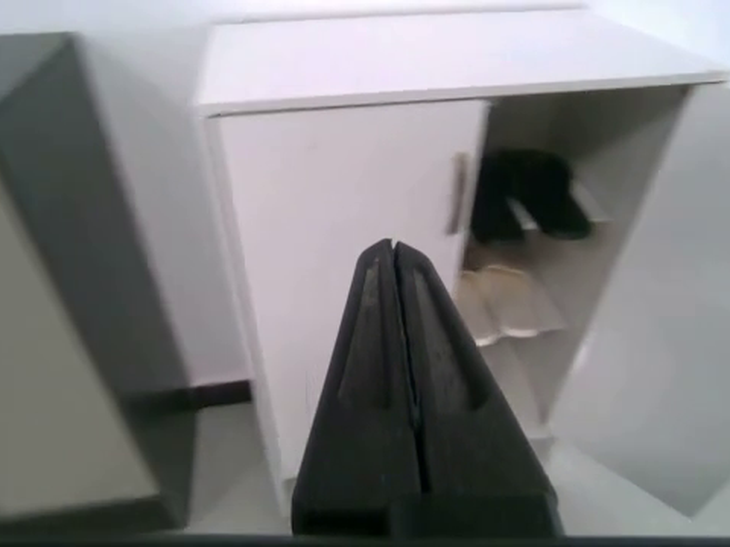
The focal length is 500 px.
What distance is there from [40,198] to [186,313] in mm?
420

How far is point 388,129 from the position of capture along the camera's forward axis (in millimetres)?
414

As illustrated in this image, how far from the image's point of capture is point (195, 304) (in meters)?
0.829

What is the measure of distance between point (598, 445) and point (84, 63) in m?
0.862

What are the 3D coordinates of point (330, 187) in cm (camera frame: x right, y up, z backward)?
(-3.0, 7.5, -43.8)

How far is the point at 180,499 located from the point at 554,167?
29.58 inches

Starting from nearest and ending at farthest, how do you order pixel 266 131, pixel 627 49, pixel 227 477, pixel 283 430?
pixel 266 131, pixel 627 49, pixel 283 430, pixel 227 477

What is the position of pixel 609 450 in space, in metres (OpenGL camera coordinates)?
(0.363, -0.264, -0.751)

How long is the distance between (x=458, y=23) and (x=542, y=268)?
386 millimetres

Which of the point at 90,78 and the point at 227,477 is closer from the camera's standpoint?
the point at 90,78

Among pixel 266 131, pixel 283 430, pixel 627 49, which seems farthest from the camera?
pixel 283 430

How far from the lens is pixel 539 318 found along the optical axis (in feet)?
2.416

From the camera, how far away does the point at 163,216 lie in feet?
2.344

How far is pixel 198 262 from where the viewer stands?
0.775 metres

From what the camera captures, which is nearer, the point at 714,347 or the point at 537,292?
the point at 714,347

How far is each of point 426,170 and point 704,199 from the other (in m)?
0.285

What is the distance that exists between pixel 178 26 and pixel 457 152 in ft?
1.199

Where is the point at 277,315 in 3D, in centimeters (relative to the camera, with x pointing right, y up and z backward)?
(-9.1, -4.3, -52.0)

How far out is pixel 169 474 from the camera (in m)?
0.755

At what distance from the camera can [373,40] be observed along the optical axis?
52.1cm

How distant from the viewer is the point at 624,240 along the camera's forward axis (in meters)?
0.575

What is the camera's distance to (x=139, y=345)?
2.211 feet

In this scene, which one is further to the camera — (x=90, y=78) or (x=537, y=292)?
(x=537, y=292)
